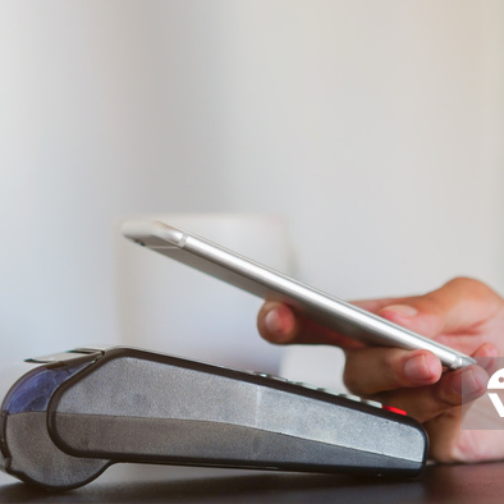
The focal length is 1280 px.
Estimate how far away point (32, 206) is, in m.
0.69
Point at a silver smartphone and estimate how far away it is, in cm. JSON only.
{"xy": [284, 289], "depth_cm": 48.0}
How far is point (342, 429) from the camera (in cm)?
47.9
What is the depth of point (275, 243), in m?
0.68
